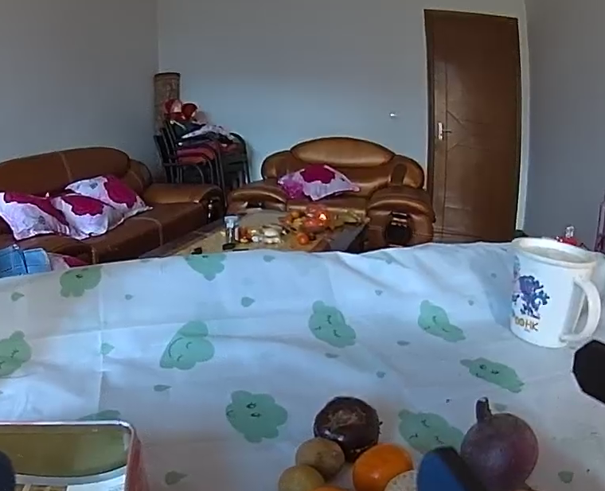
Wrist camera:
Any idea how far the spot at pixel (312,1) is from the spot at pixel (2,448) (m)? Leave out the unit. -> 4.58
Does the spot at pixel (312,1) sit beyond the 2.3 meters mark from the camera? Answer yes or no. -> Yes.
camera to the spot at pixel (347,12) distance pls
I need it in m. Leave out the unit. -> 4.10
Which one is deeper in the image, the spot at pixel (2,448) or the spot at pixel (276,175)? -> spot at pixel (276,175)
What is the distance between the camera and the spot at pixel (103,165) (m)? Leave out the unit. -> 3.29
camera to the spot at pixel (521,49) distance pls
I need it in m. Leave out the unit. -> 3.88
